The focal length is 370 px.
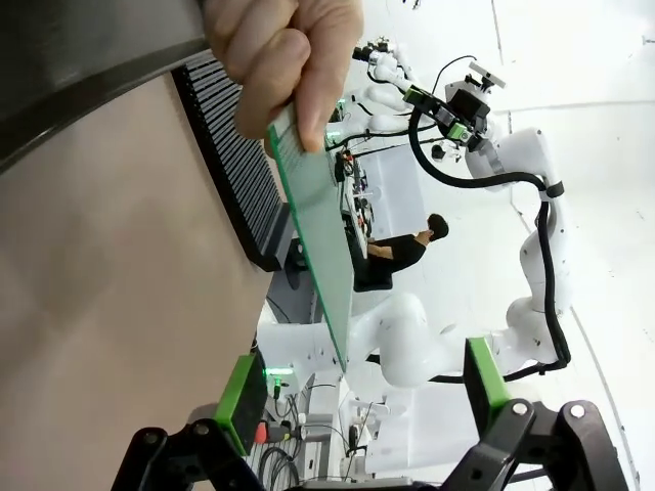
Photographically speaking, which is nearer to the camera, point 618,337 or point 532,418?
point 532,418

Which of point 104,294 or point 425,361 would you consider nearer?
point 104,294

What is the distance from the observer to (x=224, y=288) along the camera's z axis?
0.50 m

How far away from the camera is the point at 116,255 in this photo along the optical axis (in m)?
0.30

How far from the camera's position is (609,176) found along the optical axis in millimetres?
4002

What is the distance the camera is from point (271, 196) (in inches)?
26.19

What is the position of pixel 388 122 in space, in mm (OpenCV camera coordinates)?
(391, -835, 2290)

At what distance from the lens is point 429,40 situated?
339.0 cm

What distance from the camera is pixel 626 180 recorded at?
398.6 cm

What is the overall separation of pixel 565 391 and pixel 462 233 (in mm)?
2364

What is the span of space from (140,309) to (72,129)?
18.0 centimetres

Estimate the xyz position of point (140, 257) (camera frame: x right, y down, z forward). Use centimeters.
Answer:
(-18.6, 0.6, 33.6)

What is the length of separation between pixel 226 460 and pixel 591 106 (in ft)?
16.63

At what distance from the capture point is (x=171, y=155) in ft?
1.35

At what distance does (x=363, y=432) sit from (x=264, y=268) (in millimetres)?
804

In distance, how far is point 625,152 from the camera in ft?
12.31

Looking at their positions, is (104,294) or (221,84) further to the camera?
(221,84)
